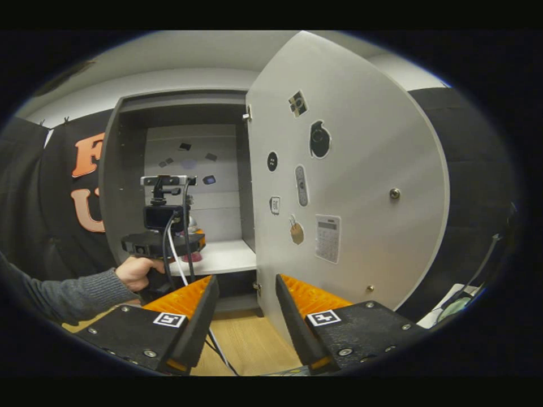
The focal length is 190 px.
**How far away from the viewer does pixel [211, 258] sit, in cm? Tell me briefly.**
The camera is separated from pixel [211, 258] by 54.4 centimeters.

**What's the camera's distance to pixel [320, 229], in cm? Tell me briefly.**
From the viewpoint of this photo, pixel [320, 229] is 20.8 centimeters away.

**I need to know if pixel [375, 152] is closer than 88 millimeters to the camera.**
no

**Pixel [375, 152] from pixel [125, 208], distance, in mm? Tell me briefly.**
The estimated distance from pixel [125, 208] to pixel [375, 152] is 605 millimeters.

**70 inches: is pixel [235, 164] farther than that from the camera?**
no

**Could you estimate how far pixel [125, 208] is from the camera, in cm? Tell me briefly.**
Pixel [125, 208] sits 41.3 centimeters from the camera.

